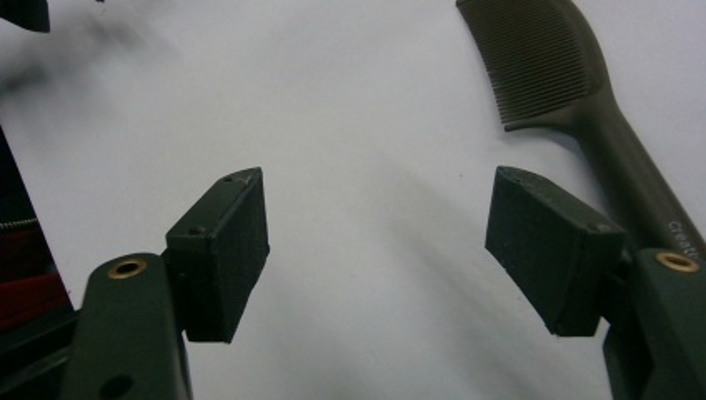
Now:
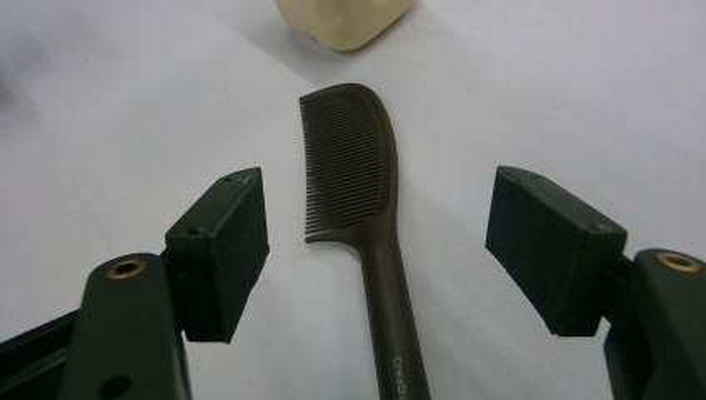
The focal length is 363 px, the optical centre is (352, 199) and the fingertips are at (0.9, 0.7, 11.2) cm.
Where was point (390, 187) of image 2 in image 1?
[598, 67]
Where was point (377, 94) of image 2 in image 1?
out of view
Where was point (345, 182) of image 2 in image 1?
[535, 71]
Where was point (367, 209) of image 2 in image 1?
[572, 92]
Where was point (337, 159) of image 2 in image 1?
[518, 51]
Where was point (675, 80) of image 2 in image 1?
out of view
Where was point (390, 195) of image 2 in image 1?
[601, 75]
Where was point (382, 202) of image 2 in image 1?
[592, 83]
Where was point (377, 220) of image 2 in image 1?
[589, 101]
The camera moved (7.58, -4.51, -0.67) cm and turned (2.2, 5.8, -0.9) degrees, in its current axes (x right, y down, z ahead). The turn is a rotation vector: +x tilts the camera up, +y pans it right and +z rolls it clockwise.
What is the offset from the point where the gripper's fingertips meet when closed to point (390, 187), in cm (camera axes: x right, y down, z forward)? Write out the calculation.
In image 1: (598, 67)
Lens distortion: small
Without the rotation = (598, 67) rotated by (-2.2, -5.8, 0.9) degrees = (547, 93)
Parallax in x = 547 - 390 = 157 px
Pixels from centre = 547 - 352 = 195 px
Depth = (focal length * move right - pixels from centre * move ahead) / parallax = (363 * 7.58 - 195 * (-0.67)) / 157 = (2751.54 - (-130.65)) / 157 = 2882.19 / 157 = 18.4 cm
Right of the camera = (x - centre x) * depth / focal length = (390 - 352) * 18.4 / 363 = 1.9 cm
Down from the camera = (y - centre y) * depth / focal length = (187 - 199) * 18.4 / 363 = -0.6 cm
From the fingertips = (right, down, depth) - fingertips = (1.9, -0.6, 18.4) - (0.9, 0.7, 11.2) = (1.0, -1.3, 7.2) cm
Is that point where the fingertips would close? no
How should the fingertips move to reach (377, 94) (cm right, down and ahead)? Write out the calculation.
In image 1: out of view, so can't triangulate
Depth ≈ 22.6 cm
Right of the camera = (x - centre x) * depth / focal length = (377 - 352) * 22.6 / 363 = 1.6 cm
Down from the camera = (y - centre y) * depth / focal length = (94 - 199) * 22.6 / 363 = -6.5 cm
From the fingertips = (right, down, depth) - fingertips = (1.6, -6.5, 22.6) - (0.9, 0.7, 11.2) = (0.7, -7.2, 11.4) cm
Is that point where the fingertips would close? no
